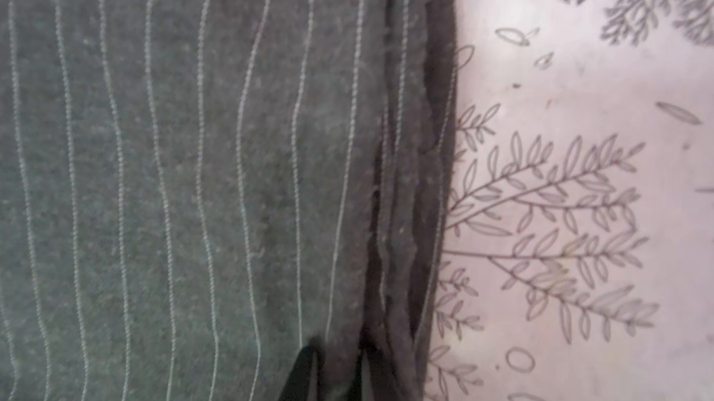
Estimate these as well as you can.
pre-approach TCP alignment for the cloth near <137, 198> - Left 5 cm; up 4 cm.
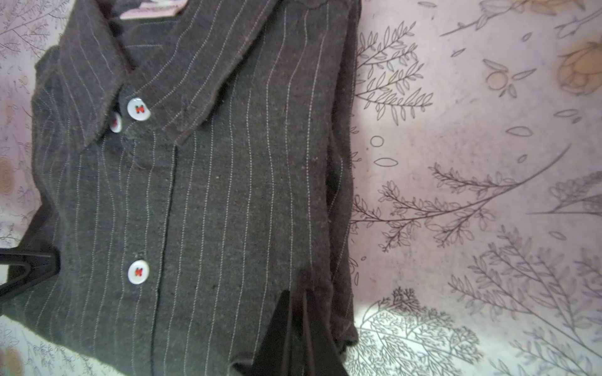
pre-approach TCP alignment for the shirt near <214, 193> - Left 4 cm; up 3 cm.
